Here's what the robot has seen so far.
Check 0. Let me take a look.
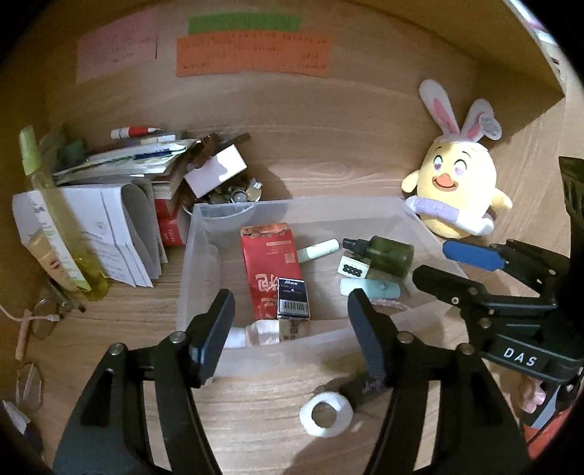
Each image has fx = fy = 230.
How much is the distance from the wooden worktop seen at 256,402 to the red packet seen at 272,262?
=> ~5.4 inches
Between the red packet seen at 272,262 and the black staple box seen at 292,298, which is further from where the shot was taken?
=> the red packet
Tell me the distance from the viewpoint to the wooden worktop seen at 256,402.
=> ~5.9 inches
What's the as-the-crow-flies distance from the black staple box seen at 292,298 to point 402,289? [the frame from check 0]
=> ~5.8 inches
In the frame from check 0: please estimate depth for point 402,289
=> ~9.8 inches
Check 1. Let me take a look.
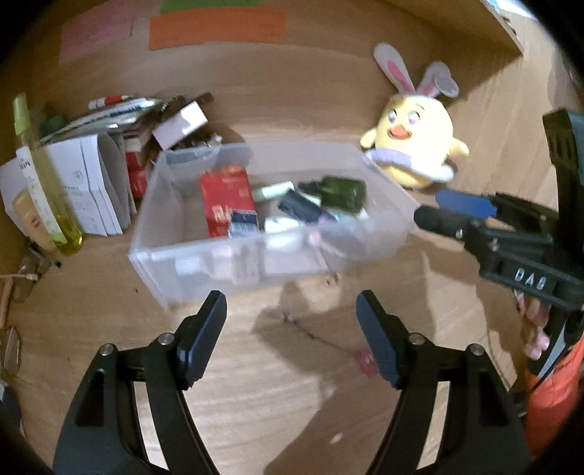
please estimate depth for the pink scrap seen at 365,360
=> ~6.4 inches
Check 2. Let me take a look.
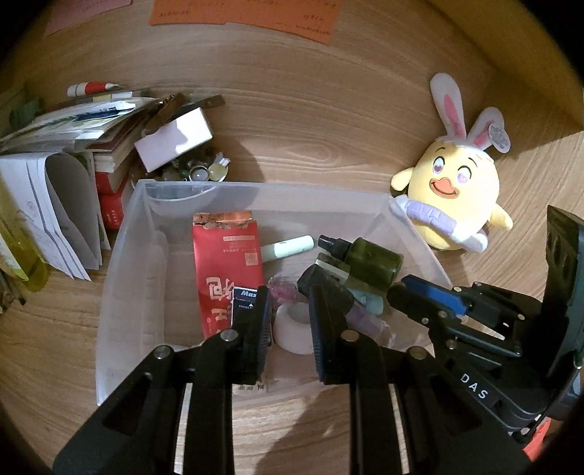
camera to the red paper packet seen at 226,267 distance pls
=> ~6.6 inches
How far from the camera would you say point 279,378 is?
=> ~5.5 inches
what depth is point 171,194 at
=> ~6.6 inches
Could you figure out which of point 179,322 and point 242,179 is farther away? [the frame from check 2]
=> point 242,179
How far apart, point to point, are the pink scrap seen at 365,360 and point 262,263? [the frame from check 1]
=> ~4.7 inches
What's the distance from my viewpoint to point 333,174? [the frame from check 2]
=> ~13.2 inches
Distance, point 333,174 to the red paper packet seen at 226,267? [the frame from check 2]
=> ~9.3 inches
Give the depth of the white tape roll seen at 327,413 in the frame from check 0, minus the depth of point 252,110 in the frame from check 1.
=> -7.1 inches
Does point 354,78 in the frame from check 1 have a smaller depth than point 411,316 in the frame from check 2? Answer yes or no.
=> no
